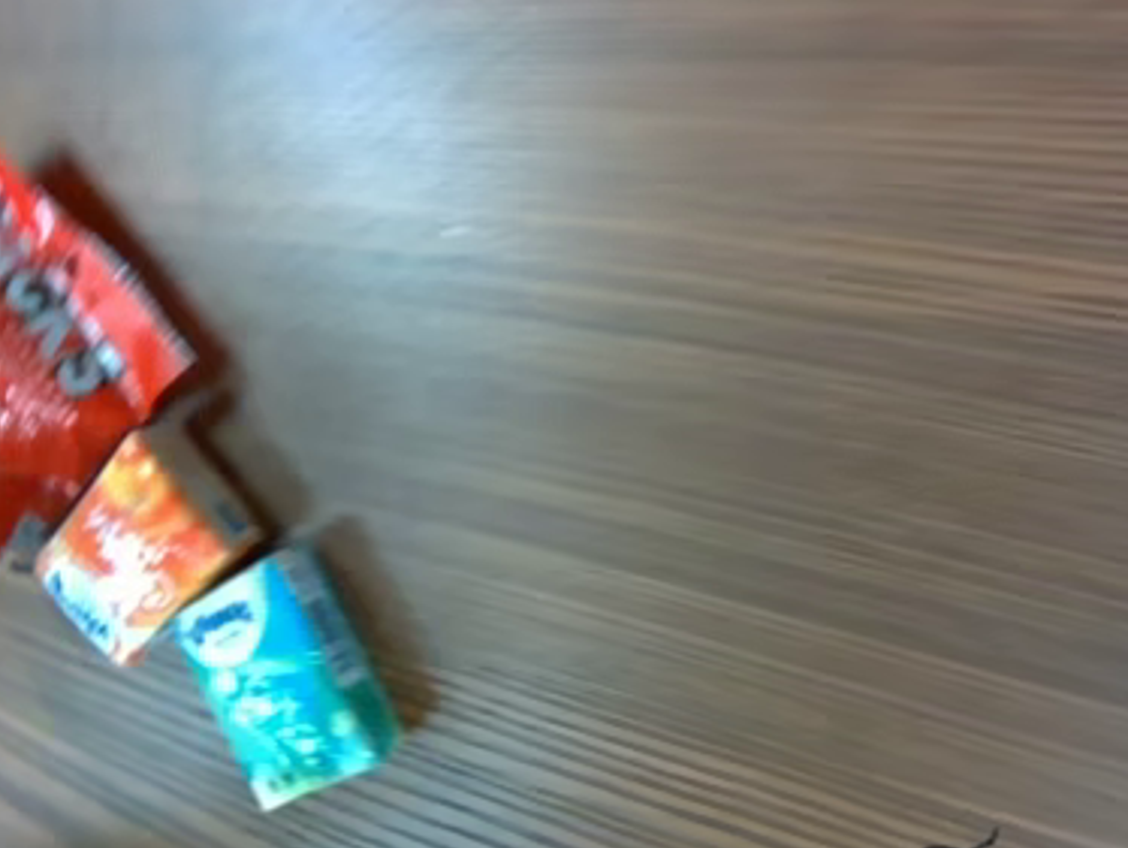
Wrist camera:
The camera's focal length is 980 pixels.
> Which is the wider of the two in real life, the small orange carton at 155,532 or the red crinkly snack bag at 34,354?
red crinkly snack bag
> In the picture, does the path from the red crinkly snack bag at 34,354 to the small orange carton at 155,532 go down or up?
down
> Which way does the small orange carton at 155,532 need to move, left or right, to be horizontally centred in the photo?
right
